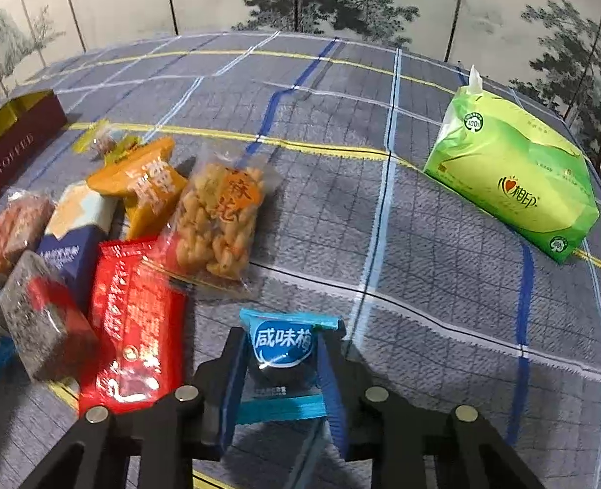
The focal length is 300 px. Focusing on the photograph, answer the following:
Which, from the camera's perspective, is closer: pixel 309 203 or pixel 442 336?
pixel 442 336

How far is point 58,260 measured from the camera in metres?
0.137

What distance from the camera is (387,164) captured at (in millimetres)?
195

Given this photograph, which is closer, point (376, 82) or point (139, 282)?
point (139, 282)

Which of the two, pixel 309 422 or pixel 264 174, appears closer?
pixel 309 422

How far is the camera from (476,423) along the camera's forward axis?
5.9cm

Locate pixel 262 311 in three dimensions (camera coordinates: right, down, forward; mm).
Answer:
(-18, 32, 141)

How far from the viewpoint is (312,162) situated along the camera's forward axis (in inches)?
8.23

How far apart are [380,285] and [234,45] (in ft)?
1.420

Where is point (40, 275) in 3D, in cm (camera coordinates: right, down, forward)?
(-12.4, 1.4, 10.4)

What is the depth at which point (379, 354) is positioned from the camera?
0.430 feet

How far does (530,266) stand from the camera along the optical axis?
15.3 centimetres

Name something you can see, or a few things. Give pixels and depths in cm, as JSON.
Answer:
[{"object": "green tissue pack", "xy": [516, 182], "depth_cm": 15.6}, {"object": "small blue snack packet", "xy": [281, 349], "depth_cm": 10.7}, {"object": "red pack", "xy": [130, 320], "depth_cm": 12.3}]

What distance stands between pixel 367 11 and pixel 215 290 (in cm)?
94.9

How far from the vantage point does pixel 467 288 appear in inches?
5.98

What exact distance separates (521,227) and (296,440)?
0.635 feet

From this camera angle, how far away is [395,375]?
0.125 m

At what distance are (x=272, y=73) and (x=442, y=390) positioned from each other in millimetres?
344
